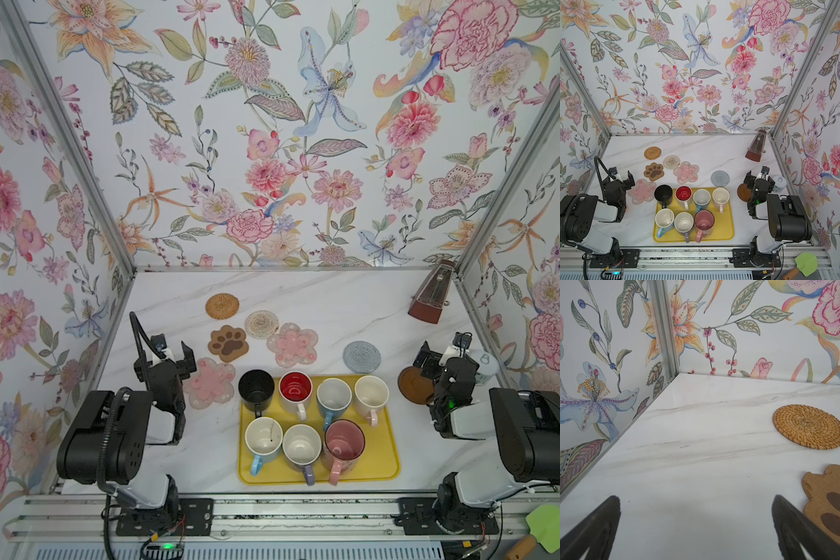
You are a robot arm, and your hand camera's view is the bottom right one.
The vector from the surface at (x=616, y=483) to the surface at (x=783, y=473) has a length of 22.9 centimetres.
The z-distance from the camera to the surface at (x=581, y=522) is 7.1 centimetres.
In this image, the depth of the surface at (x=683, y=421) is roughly 31.0 centimetres.
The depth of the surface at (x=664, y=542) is 16.5 centimetres.
